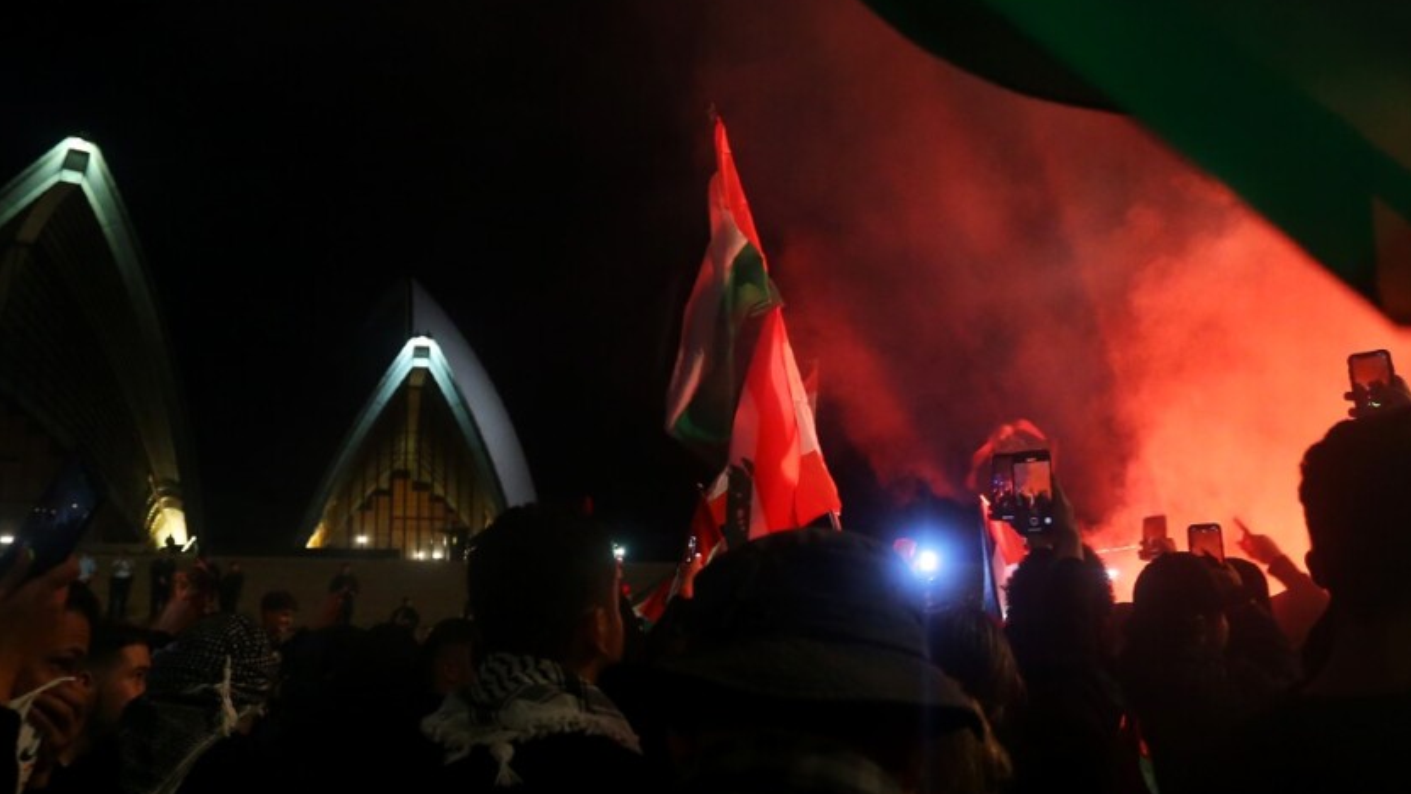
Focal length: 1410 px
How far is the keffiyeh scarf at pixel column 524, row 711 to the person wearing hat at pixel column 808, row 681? Approximately 3.7ft
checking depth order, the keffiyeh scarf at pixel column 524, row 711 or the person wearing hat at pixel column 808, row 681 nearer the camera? The person wearing hat
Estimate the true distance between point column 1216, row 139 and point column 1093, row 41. Approximately 0.7ft
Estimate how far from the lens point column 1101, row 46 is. Approximately 6.0ft
